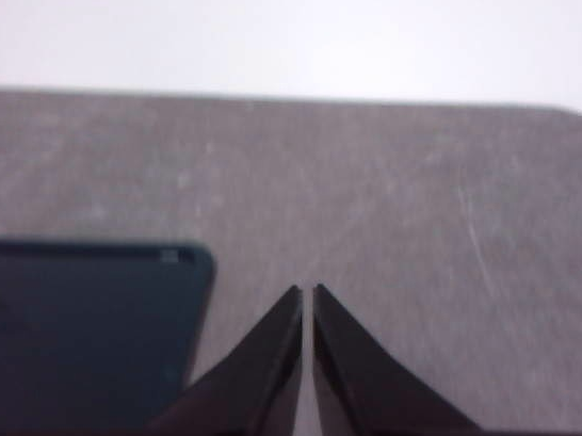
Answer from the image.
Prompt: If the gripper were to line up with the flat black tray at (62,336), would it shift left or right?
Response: Left

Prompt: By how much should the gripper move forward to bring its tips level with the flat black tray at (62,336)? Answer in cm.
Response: 13.4 cm

